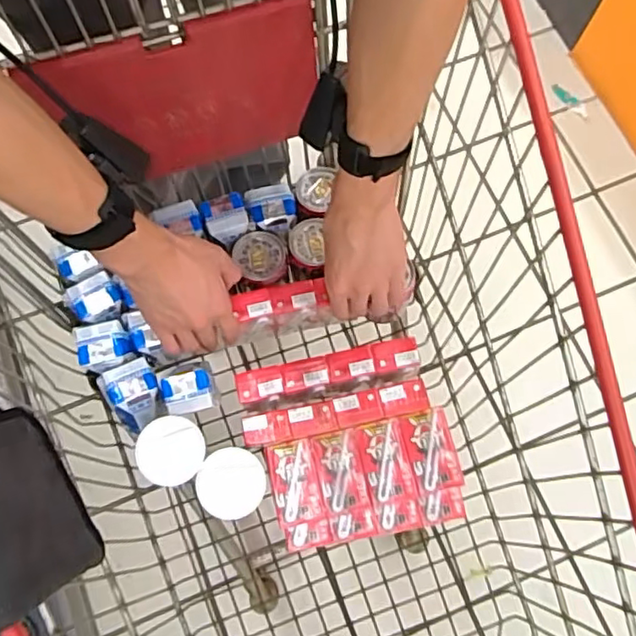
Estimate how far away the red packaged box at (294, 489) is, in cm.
64.6
